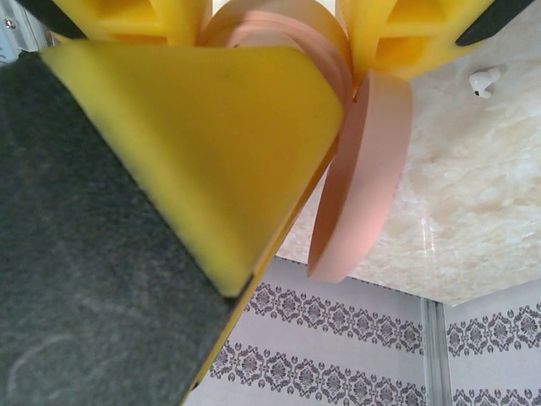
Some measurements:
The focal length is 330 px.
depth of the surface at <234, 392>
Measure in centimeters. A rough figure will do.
It's roughly 62 centimeters from the lens.

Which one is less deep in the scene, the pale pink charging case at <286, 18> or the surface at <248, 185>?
The surface at <248, 185>, it seems.

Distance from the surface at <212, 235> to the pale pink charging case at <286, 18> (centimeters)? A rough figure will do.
Around 5 centimeters.

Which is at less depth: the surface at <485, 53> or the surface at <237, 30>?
The surface at <237, 30> sits closer.

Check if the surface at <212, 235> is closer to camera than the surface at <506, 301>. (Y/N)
Y

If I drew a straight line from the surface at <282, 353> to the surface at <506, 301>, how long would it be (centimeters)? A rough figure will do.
~45 centimeters

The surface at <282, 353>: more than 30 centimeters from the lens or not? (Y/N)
Y

